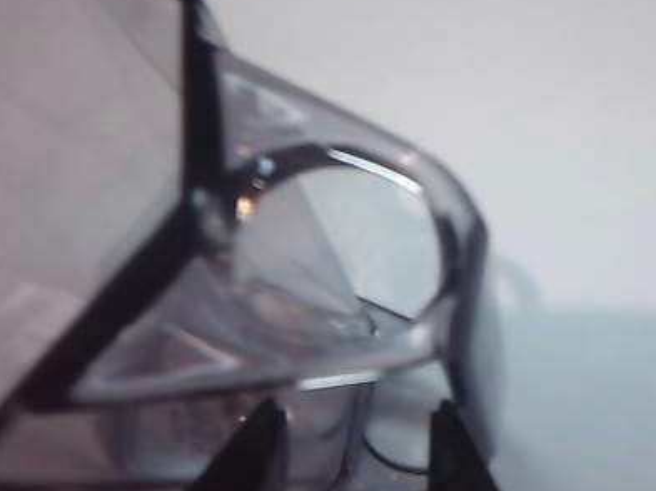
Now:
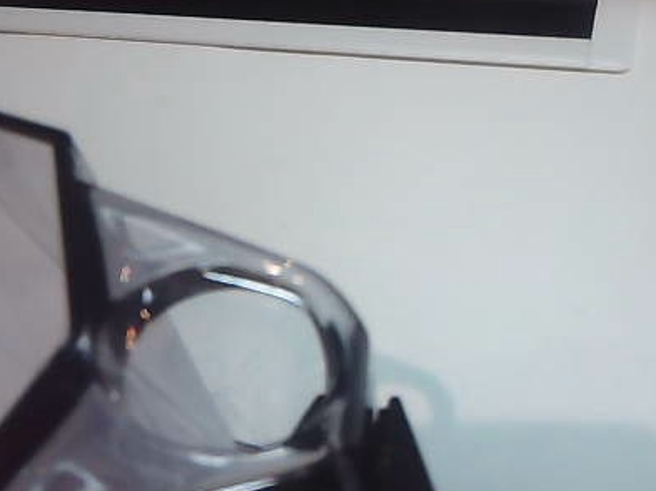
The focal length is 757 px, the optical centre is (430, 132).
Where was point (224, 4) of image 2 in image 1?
out of view
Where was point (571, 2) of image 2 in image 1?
out of view
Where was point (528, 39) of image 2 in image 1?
out of view
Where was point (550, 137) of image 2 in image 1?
out of view
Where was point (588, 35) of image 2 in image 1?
out of view
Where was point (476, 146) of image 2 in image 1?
out of view
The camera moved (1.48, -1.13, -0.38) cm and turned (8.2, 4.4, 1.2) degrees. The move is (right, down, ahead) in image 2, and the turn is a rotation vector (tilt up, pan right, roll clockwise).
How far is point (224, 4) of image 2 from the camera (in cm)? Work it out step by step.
Match in image 1: out of view, so can't triangulate
Depth by eye: about 29.6 cm
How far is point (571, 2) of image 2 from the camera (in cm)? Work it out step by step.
Match in image 1: out of view, so can't triangulate
Depth by eye: about 26.5 cm
